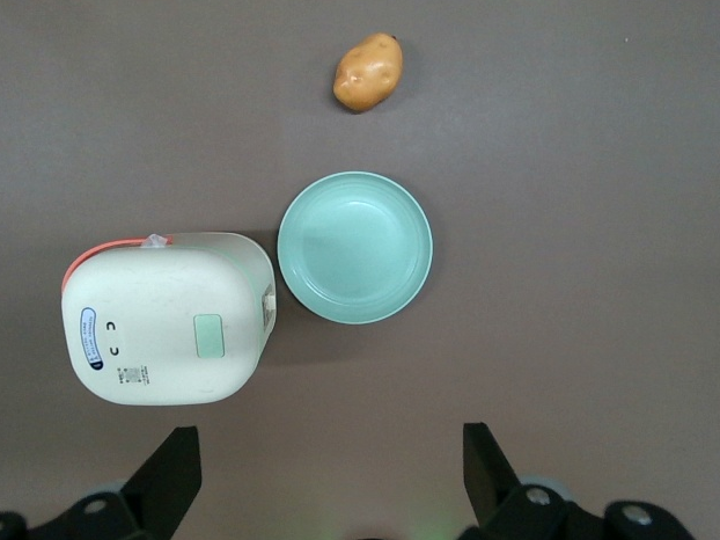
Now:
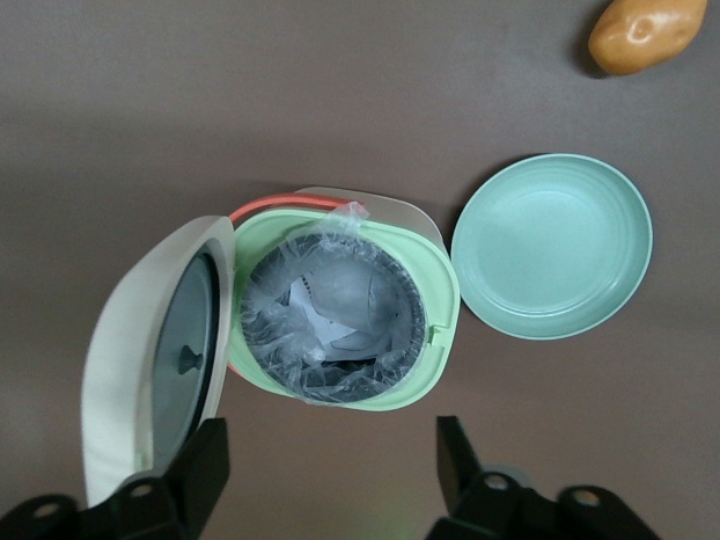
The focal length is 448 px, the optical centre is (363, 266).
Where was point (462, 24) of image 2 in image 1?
[246, 94]
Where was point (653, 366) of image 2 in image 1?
[474, 327]
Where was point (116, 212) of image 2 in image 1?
[7, 290]
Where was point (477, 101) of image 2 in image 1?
[273, 147]
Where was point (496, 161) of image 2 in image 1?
[300, 189]
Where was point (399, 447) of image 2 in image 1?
[293, 446]
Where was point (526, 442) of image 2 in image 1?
[396, 416]
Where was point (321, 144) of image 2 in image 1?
[163, 202]
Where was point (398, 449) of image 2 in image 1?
[292, 448]
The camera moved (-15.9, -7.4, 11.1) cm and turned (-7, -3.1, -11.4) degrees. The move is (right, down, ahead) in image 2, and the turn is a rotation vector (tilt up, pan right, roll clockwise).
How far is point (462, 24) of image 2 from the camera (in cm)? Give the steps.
In image 1: (246, 94)
Lens distortion: small
Without the rotation = (246, 94) rotated by (7, 3.1, 11.4) degrees = (309, 12)
Parallax in x = 309 - 462 = -153 px
Pixels from centre = 309 - 363 = -54 px
Depth = (focal length · move right - pixels from centre · move ahead) / parallax = (448 · (-15.9) - (-54) · 11.1) / (-153) = (-7123.2 - (-599.4)) / (-153) = -6523.8 / (-153) = 42.6 cm
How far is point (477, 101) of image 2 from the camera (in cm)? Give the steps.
In image 1: (273, 147)
Lens distortion: small
Without the rotation = (273, 147) rotated by (7, 3.1, 11.4) degrees = (326, 74)
Parallax in x = 326 - 477 = -151 px
Pixels from centre = 326 - 363 = -37 px
Depth = (focal length · move right - pixels from centre · move ahead) / parallax = (448 · (-15.9) - (-37) · 11.1) / (-151) = (-7123.2 - (-410.7)) / (-151) = -6712.5 / (-151) = 44.5 cm
